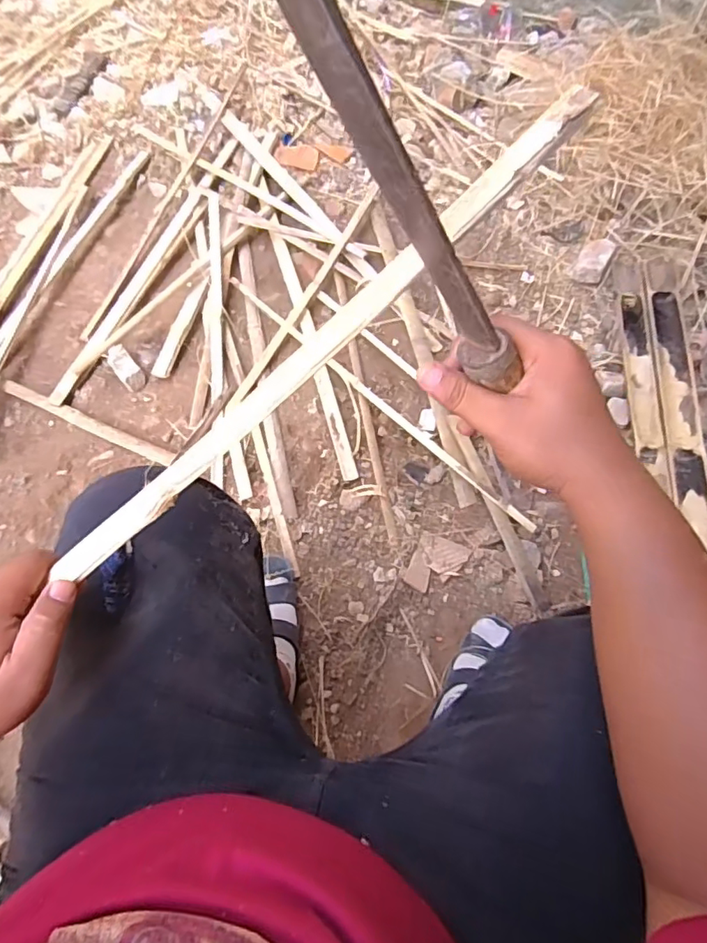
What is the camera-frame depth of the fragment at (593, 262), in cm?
112.1
